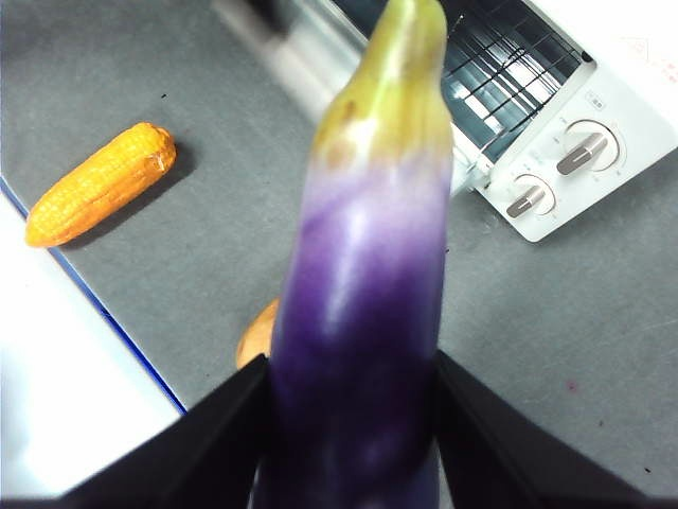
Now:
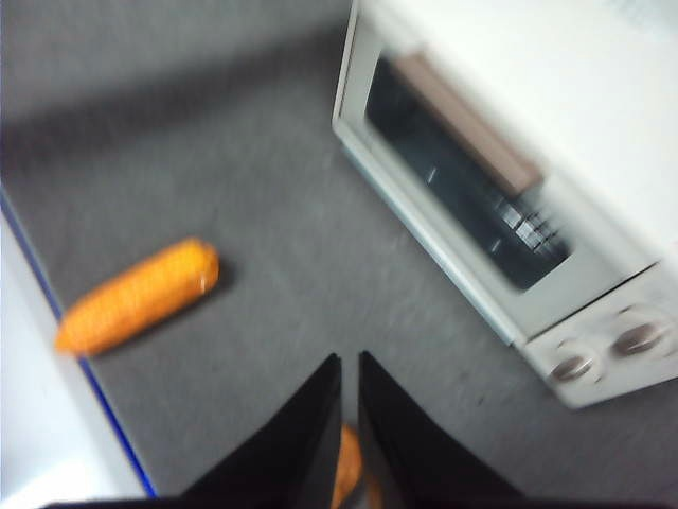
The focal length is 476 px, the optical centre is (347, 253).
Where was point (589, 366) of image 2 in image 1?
[543, 193]
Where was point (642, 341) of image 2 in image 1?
[588, 155]
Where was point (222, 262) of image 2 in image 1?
[180, 144]
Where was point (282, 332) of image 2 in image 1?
[250, 206]
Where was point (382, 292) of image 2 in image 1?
hidden
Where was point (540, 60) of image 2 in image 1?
out of view
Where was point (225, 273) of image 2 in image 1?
[184, 154]
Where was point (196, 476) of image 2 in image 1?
[187, 342]
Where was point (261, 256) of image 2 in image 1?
[218, 135]
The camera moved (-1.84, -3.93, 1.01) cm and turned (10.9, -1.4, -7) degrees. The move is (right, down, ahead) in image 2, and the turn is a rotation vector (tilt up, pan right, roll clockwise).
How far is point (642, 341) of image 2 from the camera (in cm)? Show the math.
Match in image 1: (588, 155)
Lens distortion: small
With the camera's turn undone = (588, 155) rotated by (-10.9, 1.4, 7) degrees = (604, 277)
Parallax in y = 277 - 341 = -64 px
Pixels from centre = 277 - 253 = 24 px
Depth = (focal length · move down - pixels from centre · move ahead) / parallax = (476 · (-3.93) - 24 · 1.01) / (-64) = (-1870.68 - 24.24) / (-64) = -1894.92 / (-64) = 29.6 cm
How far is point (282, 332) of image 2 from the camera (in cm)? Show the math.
Match in image 1: (250, 206)
Lens distortion: small
With the camera's turn undone = (250, 206) rotated by (-10.9, 1.4, 7) degrees = (263, 286)
Parallax in y = 286 - 332 = -46 px
Pixels from centre = 286 - 253 = 33 px
Depth = (focal length · move down - pixels from centre · move ahead) / parallax = (476 · (-3.93) - 33 · 1.01) / (-46) = (-1870.68 - 33.33) / (-46) = -1904.01 / (-46) = 41.4 cm
